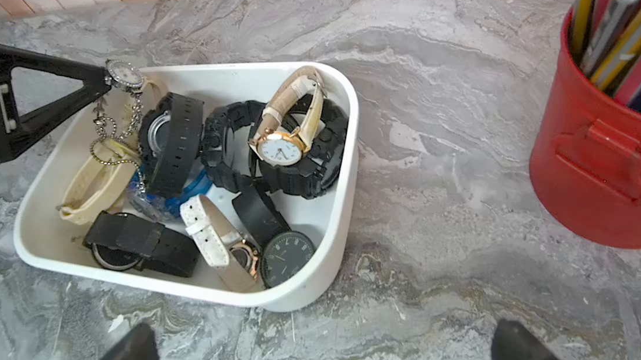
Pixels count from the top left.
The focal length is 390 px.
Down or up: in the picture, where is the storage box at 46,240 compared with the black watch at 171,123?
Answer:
down
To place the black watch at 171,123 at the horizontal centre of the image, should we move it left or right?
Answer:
right
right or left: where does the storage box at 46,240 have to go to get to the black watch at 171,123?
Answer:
right
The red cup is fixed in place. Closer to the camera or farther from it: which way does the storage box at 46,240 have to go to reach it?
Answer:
closer
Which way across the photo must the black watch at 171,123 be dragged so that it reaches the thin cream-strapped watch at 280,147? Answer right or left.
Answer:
right
